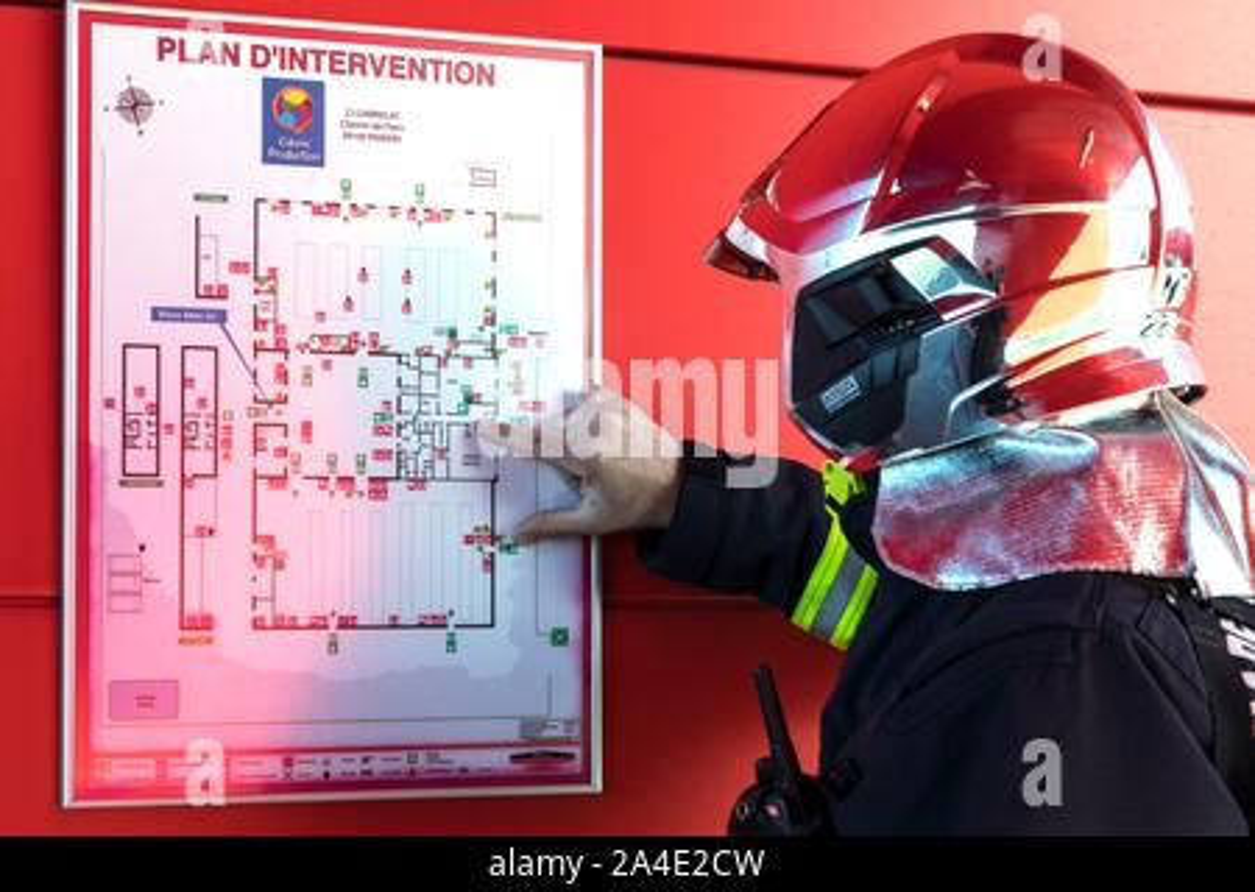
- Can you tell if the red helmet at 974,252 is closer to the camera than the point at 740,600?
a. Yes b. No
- a
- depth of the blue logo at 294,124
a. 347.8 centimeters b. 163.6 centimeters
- b
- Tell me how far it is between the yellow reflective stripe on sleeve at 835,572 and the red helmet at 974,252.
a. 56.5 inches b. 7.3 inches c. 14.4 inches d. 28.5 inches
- c
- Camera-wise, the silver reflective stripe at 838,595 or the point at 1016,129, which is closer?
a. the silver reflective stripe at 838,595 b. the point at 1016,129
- b
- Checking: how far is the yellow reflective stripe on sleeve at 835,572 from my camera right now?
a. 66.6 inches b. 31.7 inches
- a
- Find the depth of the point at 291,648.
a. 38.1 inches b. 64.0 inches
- b
